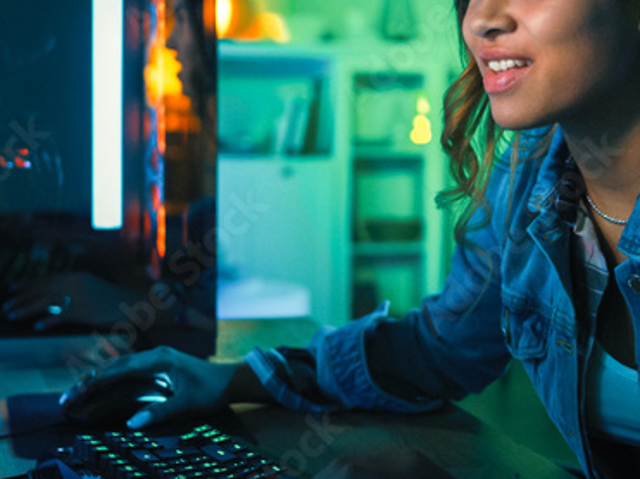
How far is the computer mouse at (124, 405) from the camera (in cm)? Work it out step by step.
Edges: (65, 420), (171, 384)
Actual span: about 10.0 cm
Apparent span = sqrt((171 - 65)^2 + (420 - 384)^2) = 112 px
Focal length: about 1170 px
Distance = focal length * actual span / apparent span = 1170 * 10.0 / 112 = 104.5 cm
